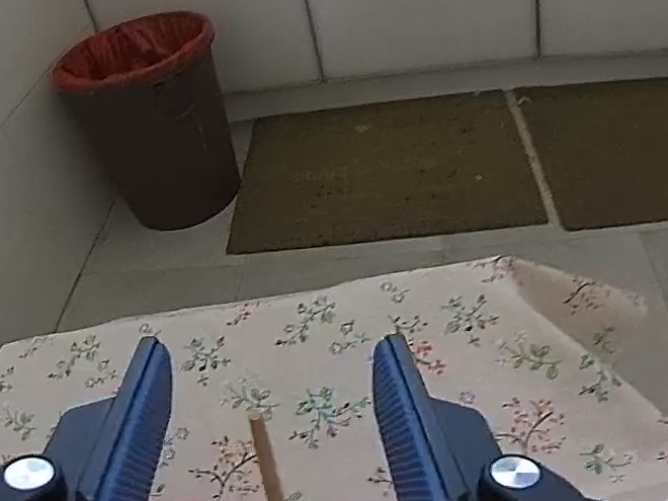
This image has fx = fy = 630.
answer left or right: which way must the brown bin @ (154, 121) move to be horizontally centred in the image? right
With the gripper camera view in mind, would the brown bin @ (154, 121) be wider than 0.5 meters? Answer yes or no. no
